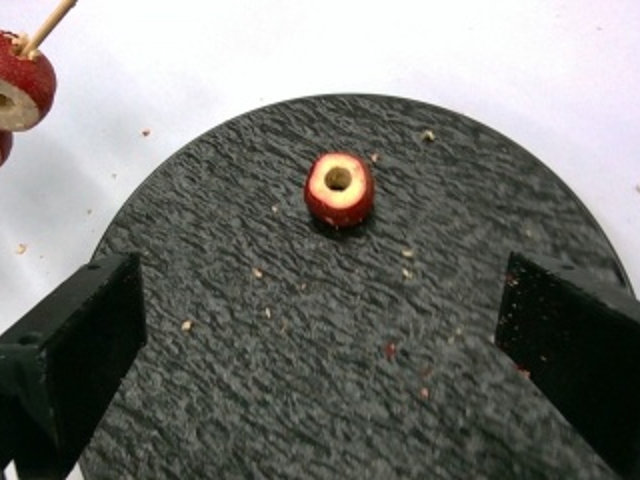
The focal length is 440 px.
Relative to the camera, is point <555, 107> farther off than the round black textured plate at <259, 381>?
yes
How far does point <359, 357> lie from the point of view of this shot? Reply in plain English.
Roughly 16.8 centimetres from the viewpoint.
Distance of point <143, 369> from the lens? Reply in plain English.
The camera is 16.8 centimetres from point <143, 369>.
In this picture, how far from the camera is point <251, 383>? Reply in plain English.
Somewhere near 16.7 centimetres.
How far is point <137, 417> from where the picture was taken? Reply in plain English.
That's 15.8 centimetres.
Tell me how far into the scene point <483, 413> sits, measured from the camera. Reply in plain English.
About 15.3 centimetres.
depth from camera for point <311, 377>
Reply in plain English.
Roughly 16.6 centimetres from the viewpoint.
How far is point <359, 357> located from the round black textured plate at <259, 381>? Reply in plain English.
Roughly 4.0 centimetres in a straight line.
